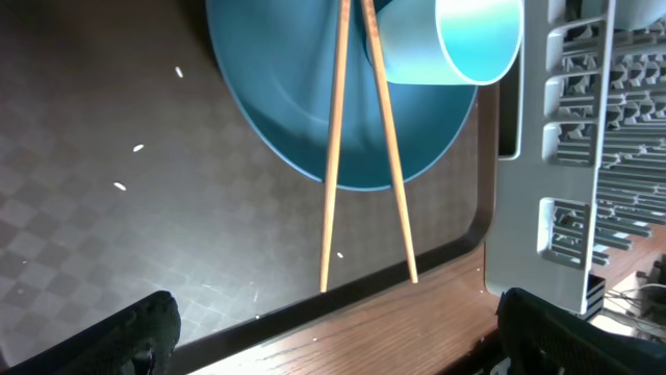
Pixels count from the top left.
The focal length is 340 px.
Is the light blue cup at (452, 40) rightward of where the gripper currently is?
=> yes
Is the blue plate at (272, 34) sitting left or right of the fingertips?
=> left
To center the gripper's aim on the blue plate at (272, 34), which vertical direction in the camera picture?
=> up
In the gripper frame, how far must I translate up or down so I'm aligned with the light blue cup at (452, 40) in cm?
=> 6.1 up
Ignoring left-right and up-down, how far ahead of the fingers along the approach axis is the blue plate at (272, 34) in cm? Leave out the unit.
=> 17.2
